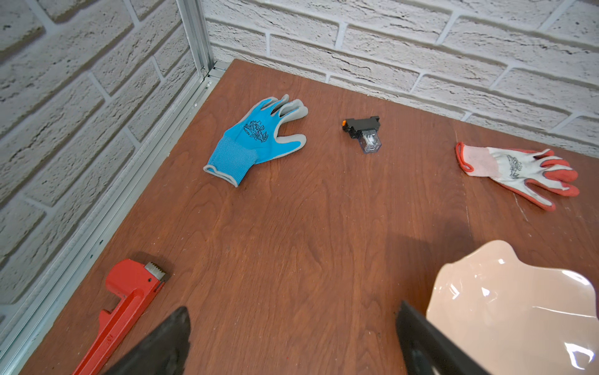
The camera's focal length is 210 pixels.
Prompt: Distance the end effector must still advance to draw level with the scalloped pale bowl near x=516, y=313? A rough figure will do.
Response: 12 cm

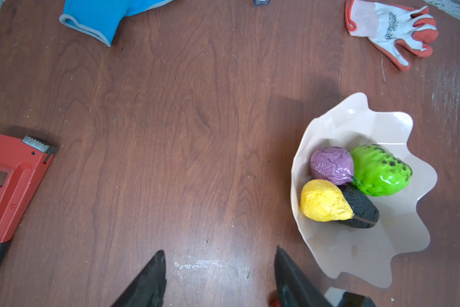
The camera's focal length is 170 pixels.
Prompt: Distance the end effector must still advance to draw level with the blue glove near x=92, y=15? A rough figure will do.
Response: 22 cm

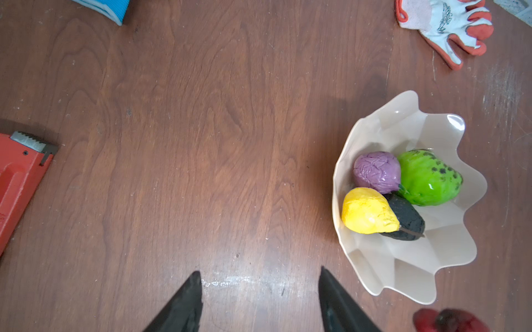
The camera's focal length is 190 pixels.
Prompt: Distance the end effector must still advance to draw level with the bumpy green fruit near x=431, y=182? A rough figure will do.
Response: 14 cm

